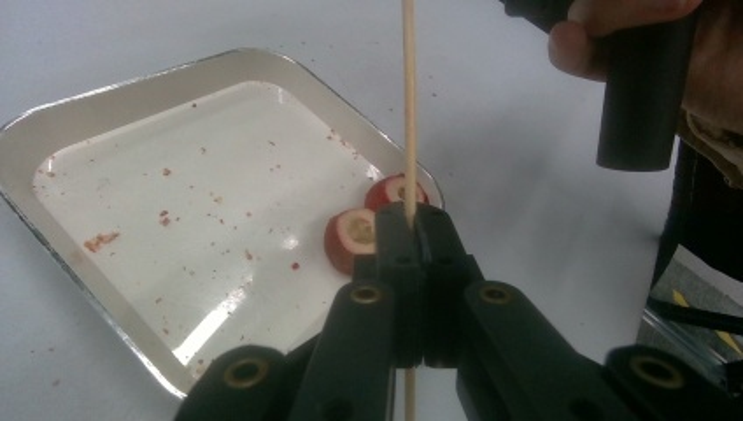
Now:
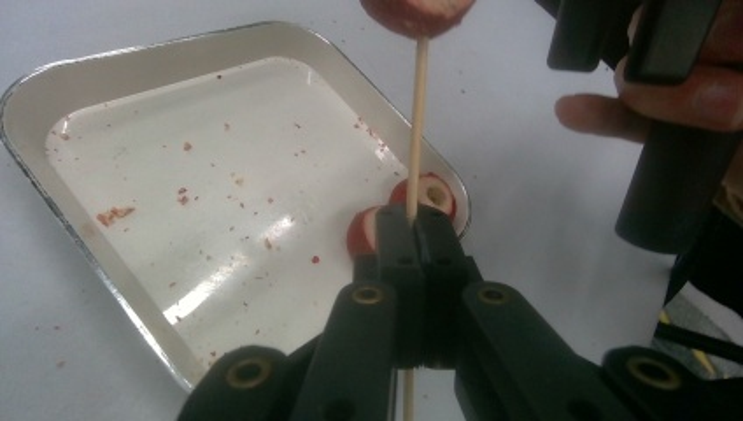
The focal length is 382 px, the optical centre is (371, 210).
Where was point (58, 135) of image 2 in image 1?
[45, 174]
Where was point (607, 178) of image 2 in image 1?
[585, 163]
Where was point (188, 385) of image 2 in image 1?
[177, 391]
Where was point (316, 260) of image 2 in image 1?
[296, 266]
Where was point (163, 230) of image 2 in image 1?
[147, 251]
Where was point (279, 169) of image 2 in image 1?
[256, 185]
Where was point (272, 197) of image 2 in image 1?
[250, 211]
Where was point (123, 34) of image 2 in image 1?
[102, 75]
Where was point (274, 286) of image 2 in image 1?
[256, 294]
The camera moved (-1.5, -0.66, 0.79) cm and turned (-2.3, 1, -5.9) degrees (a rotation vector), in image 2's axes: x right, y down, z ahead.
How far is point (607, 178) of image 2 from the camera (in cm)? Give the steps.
In image 1: (585, 163)
Lens distortion: small
With the camera's turn undone = (585, 163) rotated by (2.3, -1, 5.9) degrees = (582, 170)
Disparity in x = 582 - 607 = -25 px
Pixels from centre = 582 - 371 = 211 px
Depth = (focal length * move right - pixels from centre * move ahead) / disparity = (382 * (-1.5) - 211 * 0.79) / (-25) = (-573 - 166.69) / (-25) = -739.69 / (-25) = 29.6 cm
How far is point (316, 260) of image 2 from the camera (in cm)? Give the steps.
In image 1: (296, 266)
Lens distortion: small
With the camera's turn undone = (296, 266) rotated by (2.3, -1, 5.9) degrees = (285, 242)
Disparity in x = 285 - 316 = -31 px
Pixels from centre = 285 - 371 = -86 px
Depth = (focal length * move right - pixels from centre * move ahead) / disparity = (382 * (-1.5) - (-86) * 0.79) / (-31) = (-573 - (-67.94)) / (-31) = -505.06 / (-31) = 16.3 cm
